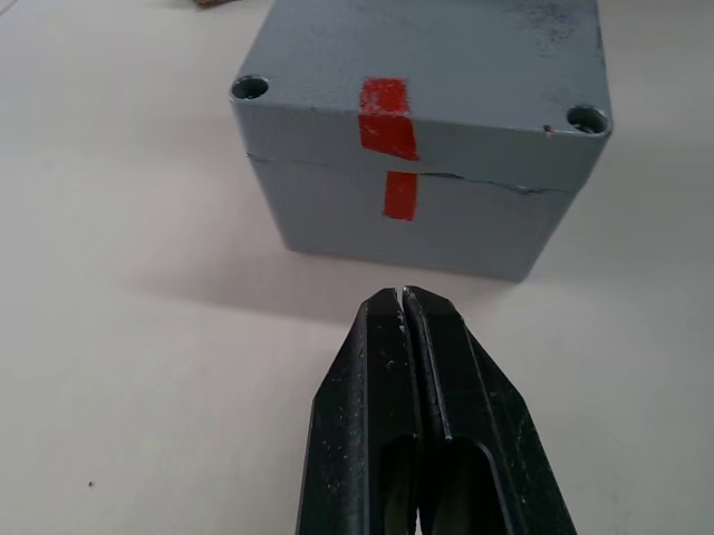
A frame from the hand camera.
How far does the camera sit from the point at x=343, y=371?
6.9 centimeters
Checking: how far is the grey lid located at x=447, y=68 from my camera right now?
9.3 centimeters
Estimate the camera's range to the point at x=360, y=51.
9.7 centimeters
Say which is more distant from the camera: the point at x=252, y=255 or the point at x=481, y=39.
the point at x=252, y=255
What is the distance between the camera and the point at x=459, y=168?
9.5 centimeters
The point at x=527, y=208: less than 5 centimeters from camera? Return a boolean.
false
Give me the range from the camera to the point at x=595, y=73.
9.1 centimeters
